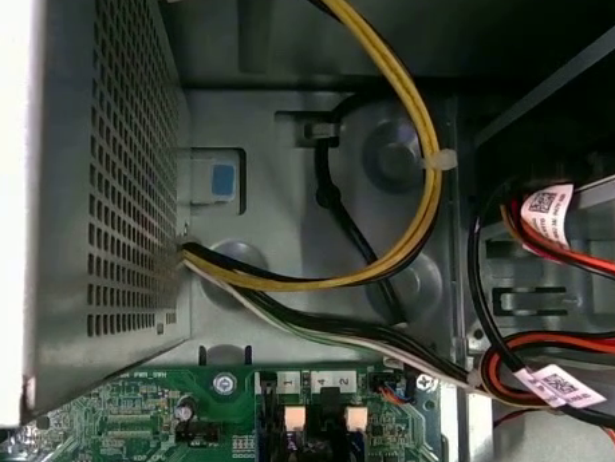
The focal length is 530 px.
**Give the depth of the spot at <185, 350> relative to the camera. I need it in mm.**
It's 194mm away.

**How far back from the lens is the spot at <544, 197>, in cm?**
I'd say 15.0cm.

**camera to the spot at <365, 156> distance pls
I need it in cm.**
I'd estimate 21.7cm.

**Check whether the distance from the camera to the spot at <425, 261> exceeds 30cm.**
no

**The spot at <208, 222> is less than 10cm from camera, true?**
no

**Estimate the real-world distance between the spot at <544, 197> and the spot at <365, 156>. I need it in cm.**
Just about 8.1cm.

